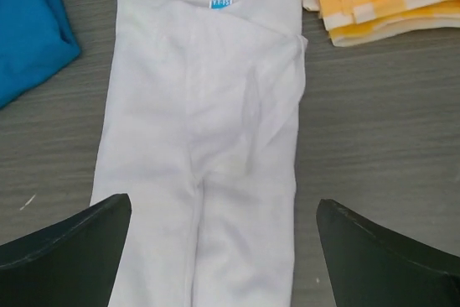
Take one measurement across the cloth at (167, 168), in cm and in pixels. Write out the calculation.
Real span ≈ 19.7 cm
Opposite edges: (96, 164), (293, 176)
Apparent span = sqrt((293 - 96)^2 + (176 - 164)^2) = 197 px
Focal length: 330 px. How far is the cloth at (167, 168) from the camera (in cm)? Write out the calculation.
Distance = focal length * real span / apparent span = 330 * 19.7 / 197 = 33.0 cm
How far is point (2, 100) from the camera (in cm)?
35.7
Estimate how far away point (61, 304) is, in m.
0.090
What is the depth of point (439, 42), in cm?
31.2
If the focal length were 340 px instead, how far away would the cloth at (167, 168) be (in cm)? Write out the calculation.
Distance = focal length * real span / apparent span = 340 * 19.7 / 197 = 34.0 cm
